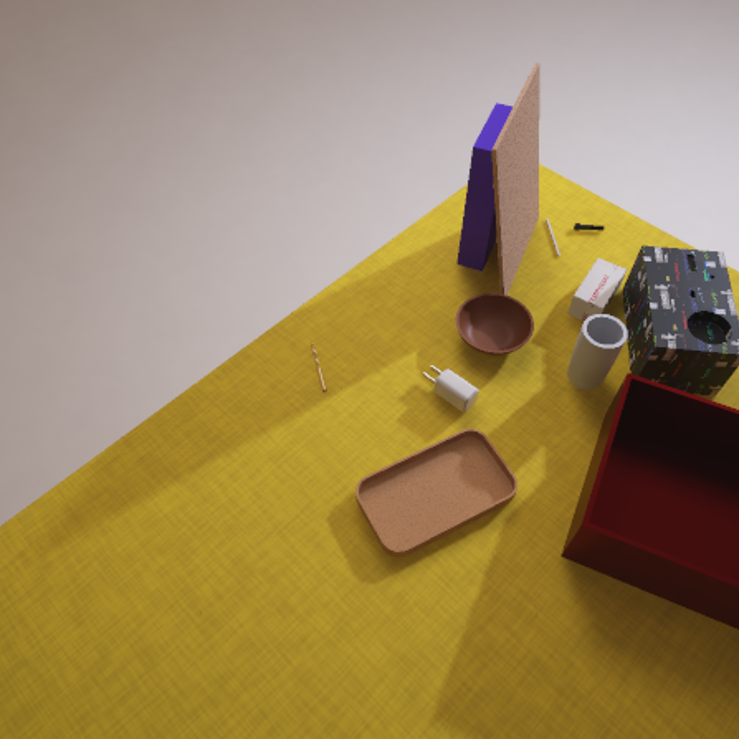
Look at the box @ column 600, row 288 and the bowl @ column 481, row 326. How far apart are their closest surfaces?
53 millimeters.
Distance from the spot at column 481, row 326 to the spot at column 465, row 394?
112 millimeters.
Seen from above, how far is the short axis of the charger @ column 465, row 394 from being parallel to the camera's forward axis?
42°.
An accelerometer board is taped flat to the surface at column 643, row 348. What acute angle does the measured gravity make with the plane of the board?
0°.
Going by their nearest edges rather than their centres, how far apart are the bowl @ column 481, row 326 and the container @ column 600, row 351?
46 millimeters.
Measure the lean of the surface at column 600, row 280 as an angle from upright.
90°.
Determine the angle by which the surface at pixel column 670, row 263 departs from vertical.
90°.
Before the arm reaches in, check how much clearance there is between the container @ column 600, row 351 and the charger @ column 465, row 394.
103 millimeters.
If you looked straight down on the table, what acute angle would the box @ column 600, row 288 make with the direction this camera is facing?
34°.
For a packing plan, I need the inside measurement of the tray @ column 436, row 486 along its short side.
78 millimeters.
